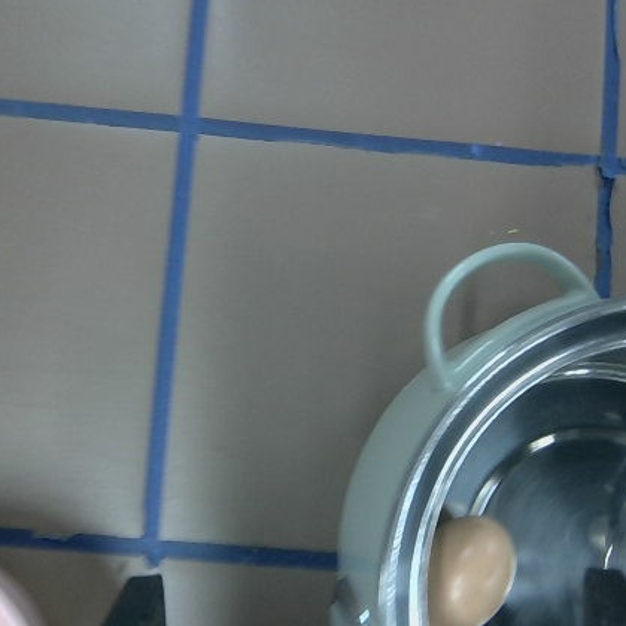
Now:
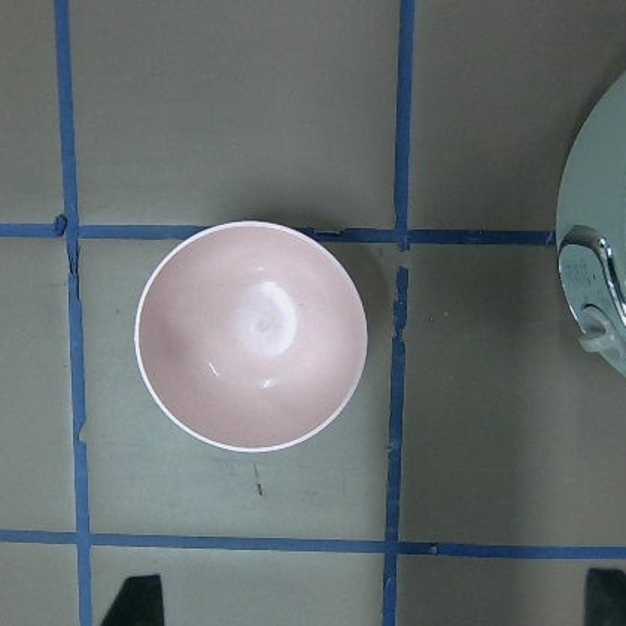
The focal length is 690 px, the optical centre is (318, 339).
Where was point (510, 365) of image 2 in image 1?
out of view
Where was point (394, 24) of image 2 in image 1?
[161, 287]
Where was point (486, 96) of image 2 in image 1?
[269, 379]
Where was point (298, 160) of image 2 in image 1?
[25, 440]
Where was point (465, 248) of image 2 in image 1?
[234, 569]
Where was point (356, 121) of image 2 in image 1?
[105, 397]
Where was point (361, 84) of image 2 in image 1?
[115, 353]
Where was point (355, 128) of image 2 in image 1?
[103, 406]
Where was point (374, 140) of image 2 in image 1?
[126, 423]
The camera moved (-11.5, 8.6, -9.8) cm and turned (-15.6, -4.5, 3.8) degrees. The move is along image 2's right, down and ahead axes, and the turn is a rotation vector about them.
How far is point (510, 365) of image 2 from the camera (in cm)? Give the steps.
Same point in image 1: out of view, so can't triangulate
Depth by eye ≈ 50.4 cm
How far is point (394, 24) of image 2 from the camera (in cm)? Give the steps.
Same point in image 1: (161, 287)
Lens distortion: small
Corrected for the turn = (161, 287) rotated by (15.6, 4.5, -3.8) degrees = (200, 101)
Shift in x = 200 − 394 = -194 px
Pixels from centre = 200 − 318 = -118 px
Depth = (focal length × move right − pixels from centre × move ahead) / shift = (690 × (-11.5) − (-118) × (-9.8)) / (-194) = (-7935 − 1156.4) / (-194) = -9091.4 / (-194) = 46.9 cm
